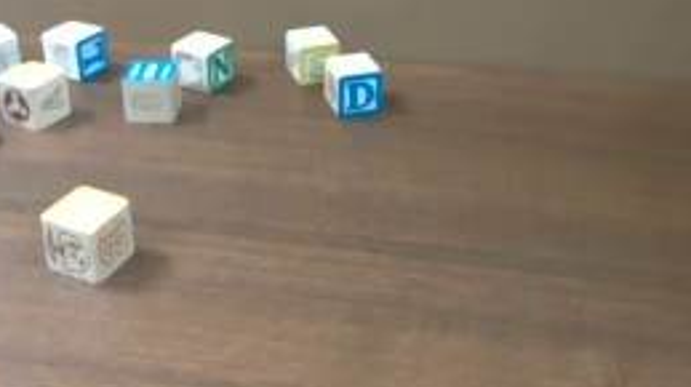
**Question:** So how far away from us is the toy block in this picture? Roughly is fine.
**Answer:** 15 in

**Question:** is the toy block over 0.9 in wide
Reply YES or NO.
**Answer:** YES

